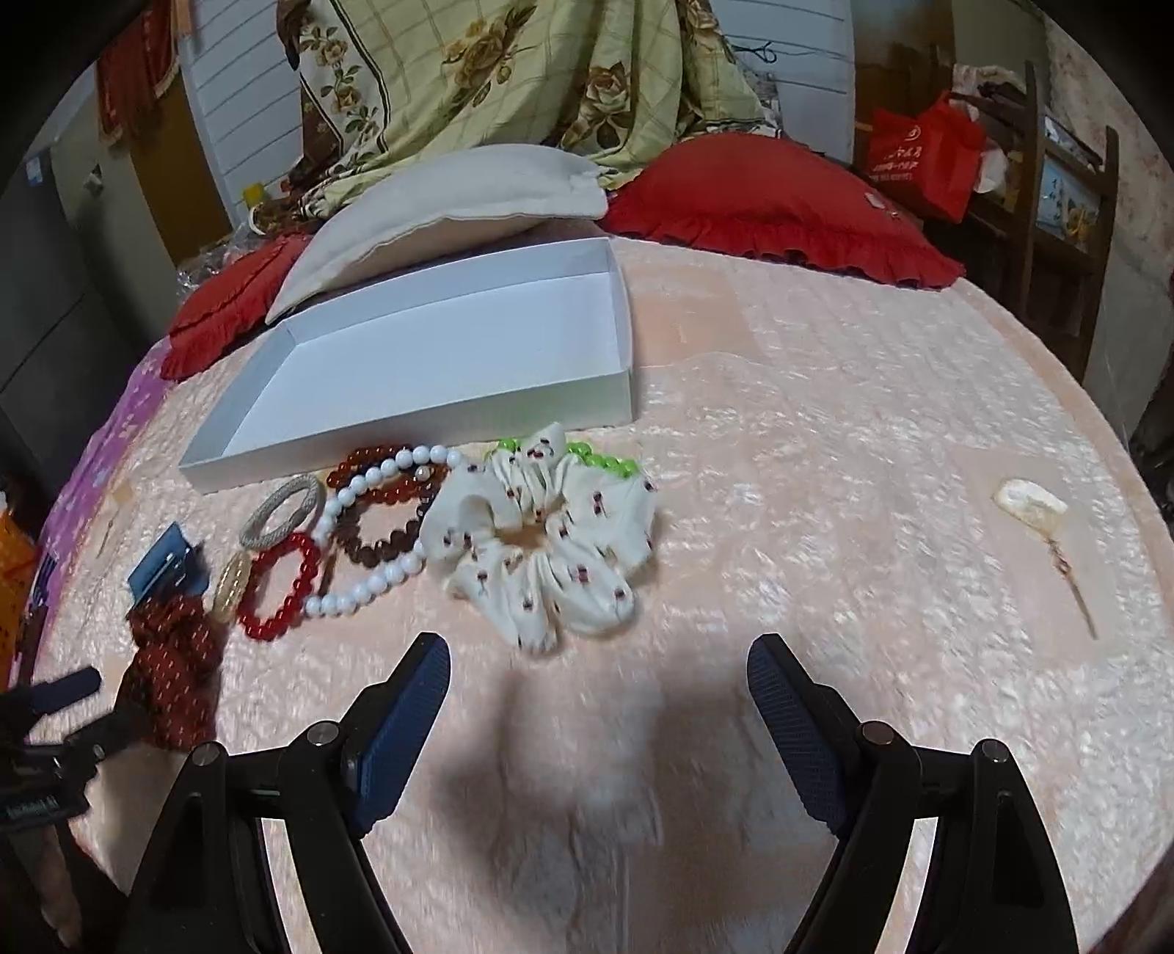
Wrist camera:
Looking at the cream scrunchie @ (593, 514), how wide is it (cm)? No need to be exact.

I'd say 8 centimetres.

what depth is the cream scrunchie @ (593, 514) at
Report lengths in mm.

Roughly 157 millimetres.

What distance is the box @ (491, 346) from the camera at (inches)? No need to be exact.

12 inches or so.

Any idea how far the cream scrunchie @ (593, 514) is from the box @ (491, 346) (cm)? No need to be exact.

~19 centimetres

